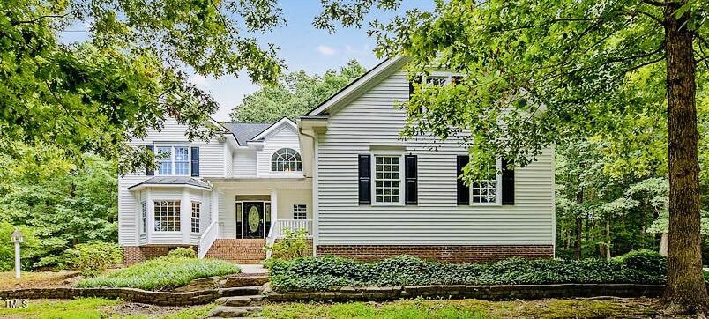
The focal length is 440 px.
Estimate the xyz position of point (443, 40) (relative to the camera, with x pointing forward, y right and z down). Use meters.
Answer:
(6.02, 1.20, -1.60)

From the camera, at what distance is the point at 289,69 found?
7.55m

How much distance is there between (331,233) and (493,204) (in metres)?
4.46

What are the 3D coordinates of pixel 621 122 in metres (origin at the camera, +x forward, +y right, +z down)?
(8.75, 5.25, -0.74)

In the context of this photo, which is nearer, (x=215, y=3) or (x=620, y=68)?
(x=215, y=3)

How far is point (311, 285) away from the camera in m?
7.87

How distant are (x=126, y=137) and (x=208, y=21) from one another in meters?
3.81

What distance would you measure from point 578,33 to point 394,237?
6771 mm

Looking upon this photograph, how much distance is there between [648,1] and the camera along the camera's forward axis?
6.23 metres

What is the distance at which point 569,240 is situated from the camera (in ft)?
78.9

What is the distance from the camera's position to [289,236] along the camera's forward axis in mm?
13453

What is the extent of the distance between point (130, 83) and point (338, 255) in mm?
7947

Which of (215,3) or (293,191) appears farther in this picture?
(293,191)

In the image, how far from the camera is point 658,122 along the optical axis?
9953mm

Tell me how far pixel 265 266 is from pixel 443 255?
4988mm

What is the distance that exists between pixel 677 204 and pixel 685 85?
5.54ft

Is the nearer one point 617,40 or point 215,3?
point 215,3

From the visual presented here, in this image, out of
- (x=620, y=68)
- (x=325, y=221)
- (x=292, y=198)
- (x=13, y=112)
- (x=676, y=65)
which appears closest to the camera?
(x=13, y=112)

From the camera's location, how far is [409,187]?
472 inches

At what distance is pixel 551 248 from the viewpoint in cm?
1223

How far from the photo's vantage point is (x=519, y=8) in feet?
22.0

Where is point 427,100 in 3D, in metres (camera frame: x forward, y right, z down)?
(7.99, 1.31, -1.07)

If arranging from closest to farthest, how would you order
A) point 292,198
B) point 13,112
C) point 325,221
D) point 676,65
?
point 13,112, point 676,65, point 325,221, point 292,198
